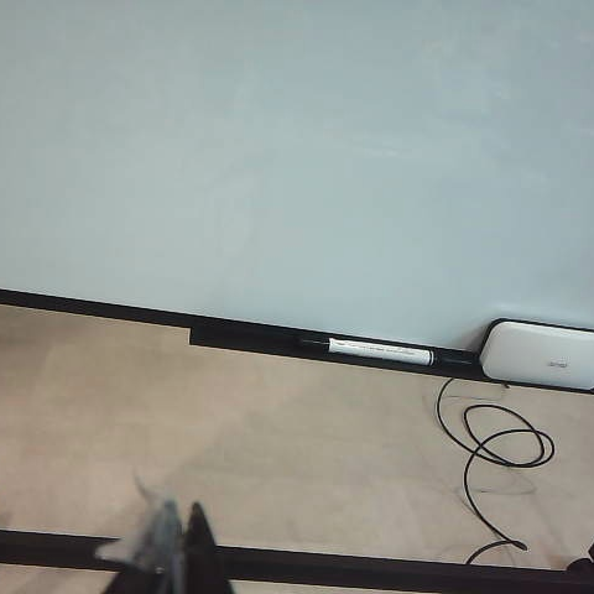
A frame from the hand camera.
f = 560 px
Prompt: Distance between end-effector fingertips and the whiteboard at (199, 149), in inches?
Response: 16.5 inches

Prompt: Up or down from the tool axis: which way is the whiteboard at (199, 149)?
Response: down

